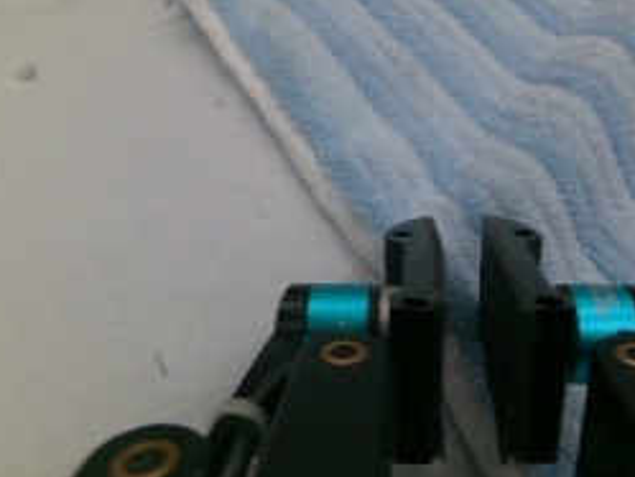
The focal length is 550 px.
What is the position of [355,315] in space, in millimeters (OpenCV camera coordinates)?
(6, 11, 81)

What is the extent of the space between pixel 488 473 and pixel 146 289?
3.08 inches

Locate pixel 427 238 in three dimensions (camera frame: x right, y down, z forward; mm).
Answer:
(18, 0, 91)

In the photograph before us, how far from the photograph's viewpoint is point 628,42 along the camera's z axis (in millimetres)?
143

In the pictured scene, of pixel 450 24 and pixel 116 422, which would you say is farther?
pixel 450 24

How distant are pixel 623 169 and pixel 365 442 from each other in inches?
4.04

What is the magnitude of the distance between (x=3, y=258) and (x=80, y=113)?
4.5cm

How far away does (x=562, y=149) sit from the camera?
12.5cm

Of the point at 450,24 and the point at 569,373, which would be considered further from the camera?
the point at 450,24

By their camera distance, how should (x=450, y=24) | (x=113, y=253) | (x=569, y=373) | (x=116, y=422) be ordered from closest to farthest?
(x=569, y=373)
(x=116, y=422)
(x=113, y=253)
(x=450, y=24)

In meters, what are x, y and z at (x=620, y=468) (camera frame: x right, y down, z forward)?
(0.034, 0.026, 0.058)

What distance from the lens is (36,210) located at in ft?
0.46

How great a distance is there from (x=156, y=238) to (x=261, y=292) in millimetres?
29

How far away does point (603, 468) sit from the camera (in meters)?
0.06

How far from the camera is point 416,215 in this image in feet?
0.35

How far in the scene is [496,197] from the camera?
0.11 m

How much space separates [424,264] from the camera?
0.08m

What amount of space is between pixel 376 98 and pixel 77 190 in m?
0.08

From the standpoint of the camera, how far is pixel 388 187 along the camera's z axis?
0.421 ft

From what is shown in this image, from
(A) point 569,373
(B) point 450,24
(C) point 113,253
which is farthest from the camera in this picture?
(B) point 450,24

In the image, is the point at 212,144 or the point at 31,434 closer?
the point at 31,434

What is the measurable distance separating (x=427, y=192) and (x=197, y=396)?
0.06 meters

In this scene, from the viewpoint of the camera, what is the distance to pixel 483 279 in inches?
3.56
